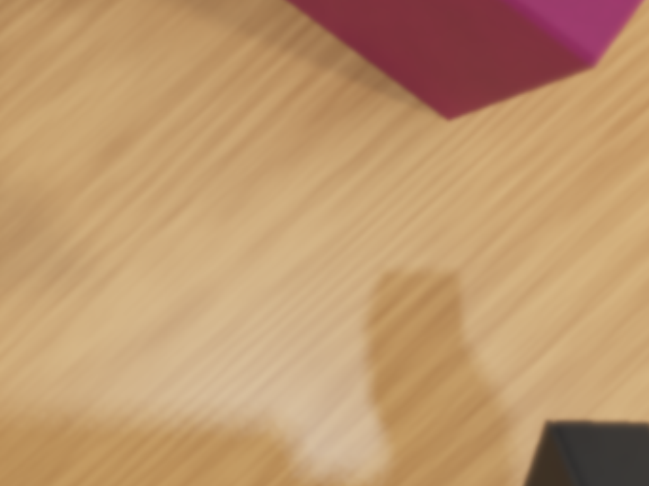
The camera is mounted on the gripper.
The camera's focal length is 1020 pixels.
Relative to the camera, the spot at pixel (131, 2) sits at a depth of 0.13 m.
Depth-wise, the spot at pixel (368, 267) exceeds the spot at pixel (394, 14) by 0.02 m.
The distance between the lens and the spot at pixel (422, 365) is 0.14 m.
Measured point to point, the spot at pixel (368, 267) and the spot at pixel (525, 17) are 0.05 m apart.
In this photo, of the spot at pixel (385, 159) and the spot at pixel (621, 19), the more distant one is the spot at pixel (385, 159).
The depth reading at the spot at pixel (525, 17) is 0.10 m.
